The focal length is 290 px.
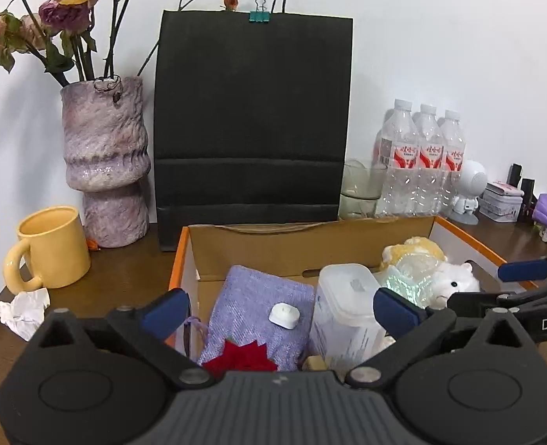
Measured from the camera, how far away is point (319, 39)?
0.325m

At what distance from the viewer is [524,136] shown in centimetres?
56.0

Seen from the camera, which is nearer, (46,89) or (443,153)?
(46,89)

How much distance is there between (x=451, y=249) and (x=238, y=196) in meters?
0.297

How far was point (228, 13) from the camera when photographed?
1.007 feet

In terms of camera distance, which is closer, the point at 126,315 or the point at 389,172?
the point at 126,315

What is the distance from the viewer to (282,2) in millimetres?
387

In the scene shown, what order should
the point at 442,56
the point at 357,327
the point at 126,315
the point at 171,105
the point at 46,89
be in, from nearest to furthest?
the point at 126,315, the point at 357,327, the point at 171,105, the point at 46,89, the point at 442,56

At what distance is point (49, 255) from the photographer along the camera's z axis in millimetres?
274

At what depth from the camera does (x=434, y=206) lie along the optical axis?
553mm

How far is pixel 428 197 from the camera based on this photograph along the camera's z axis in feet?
1.757

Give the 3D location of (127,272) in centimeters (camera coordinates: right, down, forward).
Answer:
(-19.0, 6.5, 34.5)

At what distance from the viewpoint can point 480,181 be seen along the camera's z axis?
505mm

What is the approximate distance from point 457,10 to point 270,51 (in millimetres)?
475

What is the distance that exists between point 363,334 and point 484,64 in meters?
0.677

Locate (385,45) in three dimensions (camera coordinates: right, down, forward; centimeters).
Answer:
(20.3, -32.5, 43.9)

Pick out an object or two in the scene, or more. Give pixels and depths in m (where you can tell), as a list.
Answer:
- clear tub (345,309)
- purple pouch (256,301): 0.286 m
- black paper bag (249,124): 0.361 m
- yellow block (313,364): 0.196 m
- orange-edged cardboard box (259,244): 0.331 m
- red flower (239,359): 0.177 m

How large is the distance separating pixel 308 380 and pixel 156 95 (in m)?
0.365
